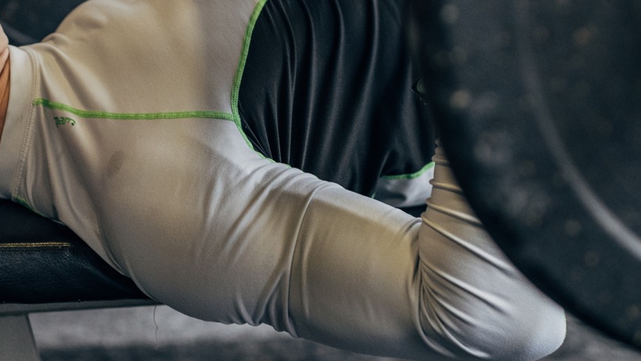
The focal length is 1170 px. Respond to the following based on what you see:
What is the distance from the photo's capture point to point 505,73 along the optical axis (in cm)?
54

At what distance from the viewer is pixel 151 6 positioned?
1.17 metres

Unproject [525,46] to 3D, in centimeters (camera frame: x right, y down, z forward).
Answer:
(9, -6, 54)

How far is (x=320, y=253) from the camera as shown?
94 centimetres

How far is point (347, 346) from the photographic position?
0.97 m

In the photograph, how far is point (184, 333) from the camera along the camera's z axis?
88.4 inches

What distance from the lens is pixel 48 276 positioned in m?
1.03

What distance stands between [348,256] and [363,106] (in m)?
0.33

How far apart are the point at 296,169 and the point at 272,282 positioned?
0.11m

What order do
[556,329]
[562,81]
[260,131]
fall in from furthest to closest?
[260,131]
[556,329]
[562,81]

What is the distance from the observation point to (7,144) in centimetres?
113

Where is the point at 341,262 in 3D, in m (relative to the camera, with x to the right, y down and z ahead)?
(0.02, 0.06, 0.93)

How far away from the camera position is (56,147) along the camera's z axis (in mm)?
1096

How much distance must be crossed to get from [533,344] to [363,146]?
37 centimetres

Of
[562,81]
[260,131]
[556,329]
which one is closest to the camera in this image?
[562,81]

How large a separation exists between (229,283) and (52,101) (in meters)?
0.28

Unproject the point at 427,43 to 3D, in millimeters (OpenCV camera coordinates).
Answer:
(48, -62, 529)

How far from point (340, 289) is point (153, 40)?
13.4 inches

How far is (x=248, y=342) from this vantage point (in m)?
2.21

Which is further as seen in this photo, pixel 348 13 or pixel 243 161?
pixel 348 13

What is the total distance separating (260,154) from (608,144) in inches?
19.6

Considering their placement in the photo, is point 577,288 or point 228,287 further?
point 228,287
